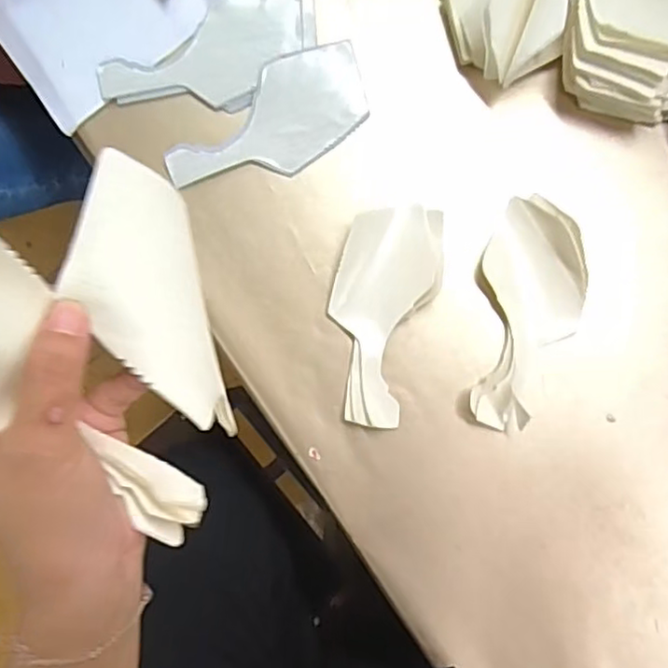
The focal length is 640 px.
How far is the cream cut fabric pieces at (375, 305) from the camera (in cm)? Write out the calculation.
Edges: (410, 204), (348, 422)
Actual size ~ 18.7 cm
Size in pixels = sqrt((410 - 348)**2 + (422 - 204)**2) = 227 px
Distance from the camera = focal length * actual size / size in pixels = 640 * 18.7 / 227 = 52.7 cm
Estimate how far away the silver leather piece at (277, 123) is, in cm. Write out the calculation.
Edges: (172, 183), (355, 54)
Actual size ~ 19.2 cm
Size in pixels = sqrt((355 - 172)**2 + (183 - 54)**2) = 224 px
Distance from the camera = focal length * actual size / size in pixels = 640 * 19.2 / 224 = 54.9 cm
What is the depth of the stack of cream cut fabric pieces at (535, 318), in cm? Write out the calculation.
Edges: (540, 195), (520, 430)
Actual size ~ 18.7 cm
Size in pixels = sqrt((540 - 520)**2 + (430 - 195)**2) = 236 px
Distance from the camera = focal length * actual size / size in pixels = 640 * 18.7 / 236 = 50.7 cm
